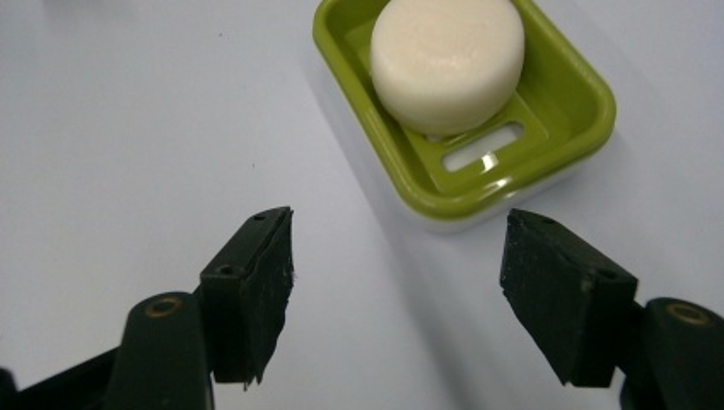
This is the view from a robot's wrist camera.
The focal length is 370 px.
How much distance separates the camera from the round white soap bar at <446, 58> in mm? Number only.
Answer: 145
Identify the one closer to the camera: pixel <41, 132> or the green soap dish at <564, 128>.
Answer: green soap dish at <564, 128>
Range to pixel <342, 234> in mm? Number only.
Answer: 181
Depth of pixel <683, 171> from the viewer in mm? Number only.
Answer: 166
